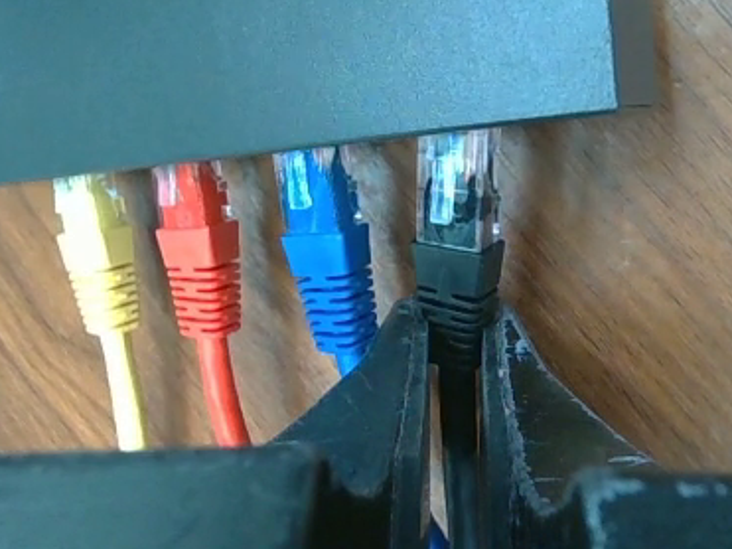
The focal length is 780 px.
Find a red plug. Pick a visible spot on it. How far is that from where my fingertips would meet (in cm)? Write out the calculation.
Where the fingertips would meet: at (456, 319), depth ≈ 14.9 cm
Red plug: at (196, 237), depth ≈ 14.5 cm
Ahead = object depth − fingertip depth = 14.5 − 14.9 = -0.4 cm
Right of the fingertips ≈ -4.9 cm
Down from the fingertips ≈ -1.6 cm
Distance = √(ahead² + right² + down²) = √((-0.4)² + (-4.9)² + (-1.6)²) = 5.2 cm
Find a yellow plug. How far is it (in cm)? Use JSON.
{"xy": [95, 241], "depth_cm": 15.5}
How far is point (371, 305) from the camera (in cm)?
13.7
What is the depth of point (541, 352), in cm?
15.1
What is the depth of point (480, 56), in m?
0.103
